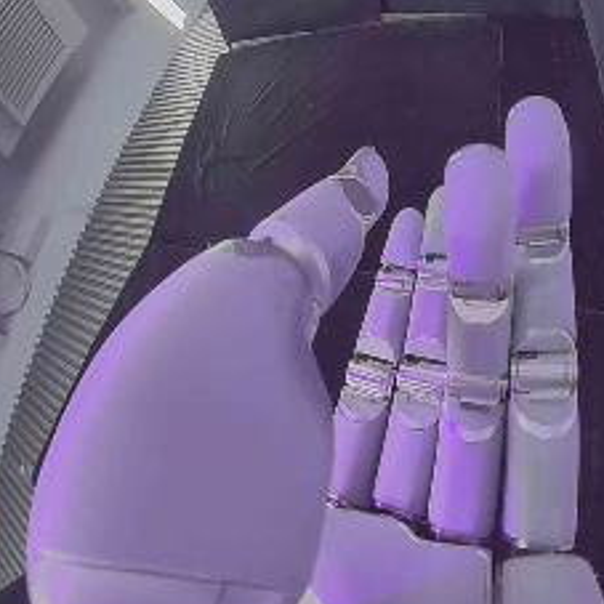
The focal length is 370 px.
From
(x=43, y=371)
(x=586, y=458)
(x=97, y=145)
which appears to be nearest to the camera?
(x=586, y=458)

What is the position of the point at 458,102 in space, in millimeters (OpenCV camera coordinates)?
(420, -427, 854)

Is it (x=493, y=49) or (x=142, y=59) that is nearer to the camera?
(x=493, y=49)

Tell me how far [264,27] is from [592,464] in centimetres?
147.5

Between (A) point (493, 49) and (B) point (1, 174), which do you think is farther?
(B) point (1, 174)

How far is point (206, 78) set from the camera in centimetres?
133.7

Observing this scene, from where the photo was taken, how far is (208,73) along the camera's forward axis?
1342 mm

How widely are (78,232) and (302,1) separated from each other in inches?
45.97

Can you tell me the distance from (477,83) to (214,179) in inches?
31.54

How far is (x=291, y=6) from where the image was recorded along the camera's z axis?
3.761 feet

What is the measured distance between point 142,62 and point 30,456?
61.96 inches

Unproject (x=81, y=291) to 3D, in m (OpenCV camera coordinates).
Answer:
(-0.815, -0.030, 1.186)

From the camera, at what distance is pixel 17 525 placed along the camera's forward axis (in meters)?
0.951

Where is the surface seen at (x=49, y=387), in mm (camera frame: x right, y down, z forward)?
(-908, 247, 1098)

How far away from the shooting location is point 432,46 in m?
0.954

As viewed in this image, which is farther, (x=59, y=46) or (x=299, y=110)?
(x=59, y=46)

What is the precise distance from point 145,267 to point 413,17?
1.091m

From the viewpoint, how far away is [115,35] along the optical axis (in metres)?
1.654

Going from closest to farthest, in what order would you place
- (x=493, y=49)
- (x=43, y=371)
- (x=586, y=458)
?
(x=586, y=458), (x=493, y=49), (x=43, y=371)

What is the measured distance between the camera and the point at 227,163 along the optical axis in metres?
1.066

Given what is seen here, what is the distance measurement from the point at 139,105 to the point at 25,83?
0.606 metres

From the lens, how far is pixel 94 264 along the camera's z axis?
120.4cm

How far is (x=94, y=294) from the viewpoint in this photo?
1.147 meters
